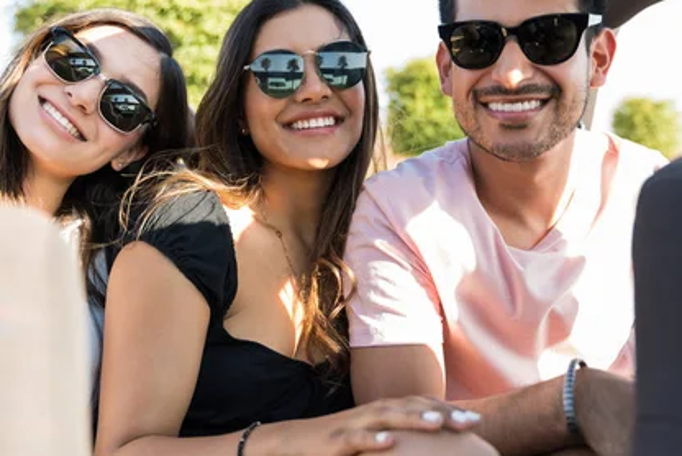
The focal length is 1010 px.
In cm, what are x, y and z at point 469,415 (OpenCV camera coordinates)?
(20, 29, 158)

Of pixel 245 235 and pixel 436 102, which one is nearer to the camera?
pixel 245 235

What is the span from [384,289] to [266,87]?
557 mm

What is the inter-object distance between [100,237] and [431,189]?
2.67 feet

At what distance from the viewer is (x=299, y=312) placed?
221cm

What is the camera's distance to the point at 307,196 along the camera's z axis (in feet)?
7.91

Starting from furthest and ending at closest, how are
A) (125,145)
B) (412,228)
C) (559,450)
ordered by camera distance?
(125,145), (412,228), (559,450)

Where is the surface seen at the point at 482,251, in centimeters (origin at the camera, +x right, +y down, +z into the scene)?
(30, 5, 216)

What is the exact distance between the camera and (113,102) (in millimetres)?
2489

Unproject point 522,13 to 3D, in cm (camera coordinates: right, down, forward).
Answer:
(39, -46, 220)

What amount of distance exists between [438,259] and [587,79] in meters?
0.56

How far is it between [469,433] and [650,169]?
1044mm

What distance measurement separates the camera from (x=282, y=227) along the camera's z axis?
2.34 metres

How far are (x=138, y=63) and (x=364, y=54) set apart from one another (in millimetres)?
617

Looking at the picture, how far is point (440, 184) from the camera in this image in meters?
2.28

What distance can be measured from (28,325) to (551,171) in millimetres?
1697

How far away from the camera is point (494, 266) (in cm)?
214

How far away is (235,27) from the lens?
7.93 feet

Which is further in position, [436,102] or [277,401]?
[436,102]

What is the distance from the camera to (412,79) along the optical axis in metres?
15.9

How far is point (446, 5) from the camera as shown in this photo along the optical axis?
2397mm

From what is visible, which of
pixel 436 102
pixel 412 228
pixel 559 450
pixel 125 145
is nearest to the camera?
pixel 559 450
